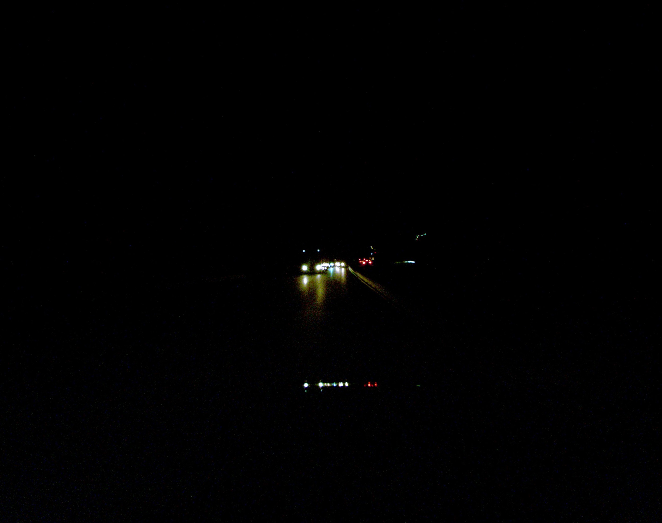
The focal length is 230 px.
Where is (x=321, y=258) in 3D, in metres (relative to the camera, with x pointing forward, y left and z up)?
(31.34, 1.48, 0.75)

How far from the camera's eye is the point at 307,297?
426 inches

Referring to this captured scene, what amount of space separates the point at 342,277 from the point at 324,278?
1.71m

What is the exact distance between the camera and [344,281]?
18.7m

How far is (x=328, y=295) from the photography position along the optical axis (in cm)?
1128

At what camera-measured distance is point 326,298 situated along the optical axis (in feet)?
33.4

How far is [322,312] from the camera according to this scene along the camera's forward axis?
24.8 ft

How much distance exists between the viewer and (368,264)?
51.8 m

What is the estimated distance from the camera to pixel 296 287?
15.5 meters

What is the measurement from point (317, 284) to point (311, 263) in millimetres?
14232

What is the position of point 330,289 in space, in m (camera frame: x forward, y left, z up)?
(13.33, 0.11, -1.47)

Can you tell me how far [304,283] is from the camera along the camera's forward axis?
18.0m

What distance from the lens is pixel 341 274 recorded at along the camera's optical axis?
28140 mm

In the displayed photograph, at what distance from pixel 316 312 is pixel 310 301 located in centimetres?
205

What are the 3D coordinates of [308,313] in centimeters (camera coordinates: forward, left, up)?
(752, 77, -160)

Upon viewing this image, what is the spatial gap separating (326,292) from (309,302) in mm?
2978
